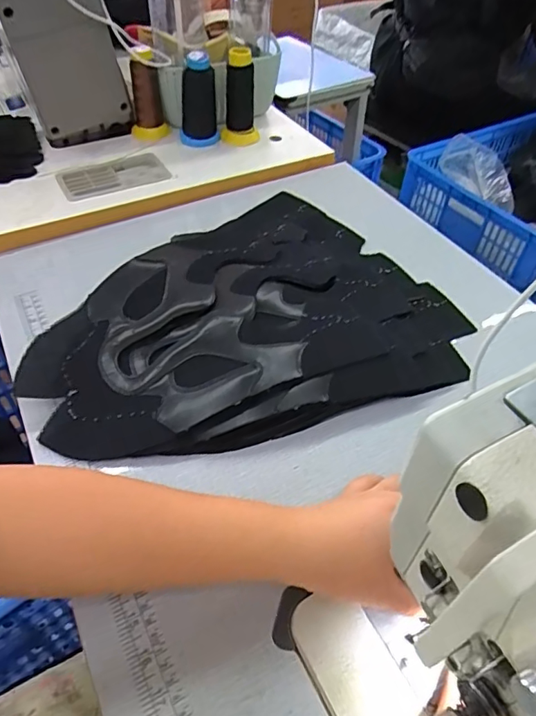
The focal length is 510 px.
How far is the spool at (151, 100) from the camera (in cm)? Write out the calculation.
Edge pixels: (135, 55), (152, 141)
Real span ≈ 13.2 cm
Span in the image = √((152 - 135)² + (141 - 55)²) = 88 px
Depth = focal length · real span / span in the image = 510 · 13.2 / 88 = 76.5 cm
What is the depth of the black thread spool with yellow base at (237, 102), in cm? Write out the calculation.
Edge pixels: (233, 46), (240, 146)
Real span ≈ 14.6 cm
Span in the image = √((240 - 233)² + (146 - 46)²) = 100 px
Depth = focal length · real span / span in the image = 510 · 14.6 / 100 = 74.5 cm
